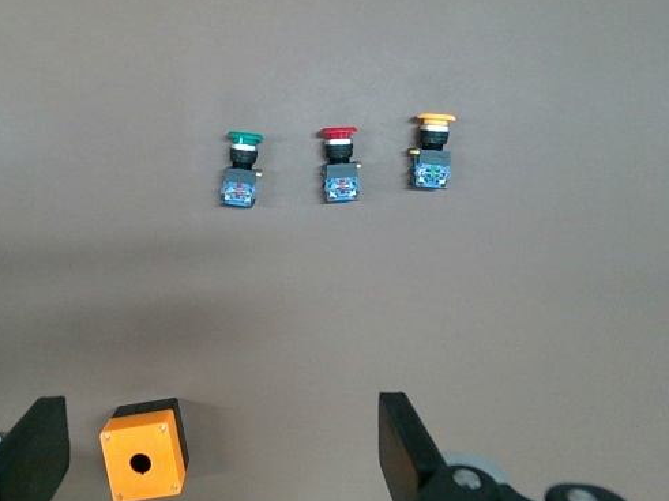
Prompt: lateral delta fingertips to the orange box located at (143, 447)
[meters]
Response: 0.102 to the left

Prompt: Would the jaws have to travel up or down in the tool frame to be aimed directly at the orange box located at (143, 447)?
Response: down

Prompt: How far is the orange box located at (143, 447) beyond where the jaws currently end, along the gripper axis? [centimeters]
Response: 34.7

